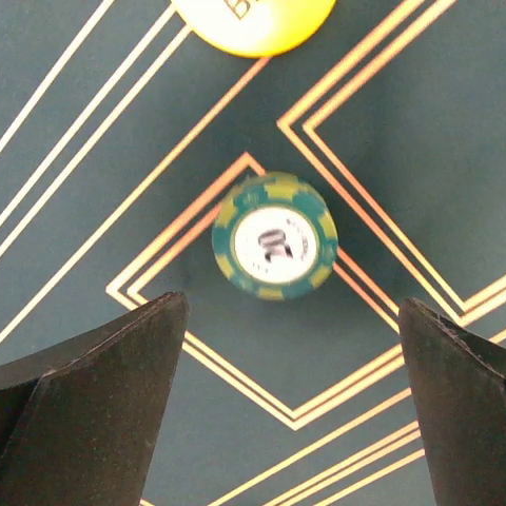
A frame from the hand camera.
### Is the green stripe-edged poker chip at [276, 237] within reach for the gripper fingertips if they can only go 1 centimetre in a straight line? Return a boolean.
false

### Measured from the camera's view, what's the offset of the green stripe-edged poker chip at [276, 237] from the yellow-orange button disc at [255, 19] in left/right, up/down and forward/back?
right 0.5 centimetres, down 5.9 centimetres, forward 1.7 centimetres

